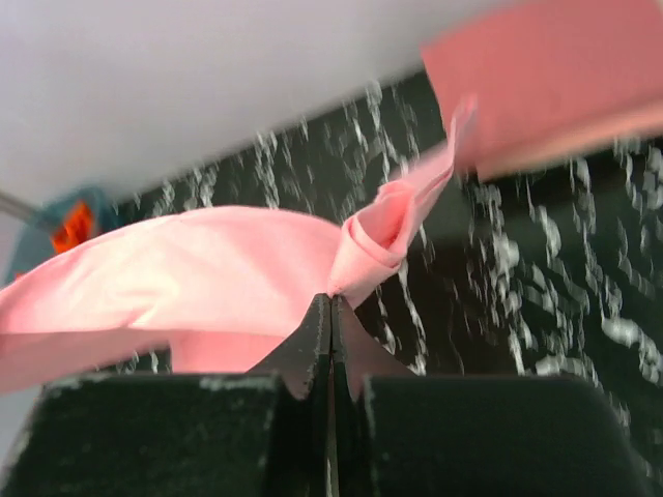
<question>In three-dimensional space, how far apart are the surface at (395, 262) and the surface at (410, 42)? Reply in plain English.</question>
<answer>My estimate is 22.4 inches.</answer>
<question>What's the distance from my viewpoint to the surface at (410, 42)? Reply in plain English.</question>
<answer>Looks like 24.3 inches.</answer>
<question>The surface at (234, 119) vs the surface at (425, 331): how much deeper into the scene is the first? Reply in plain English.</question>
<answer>9.2 inches behind.</answer>
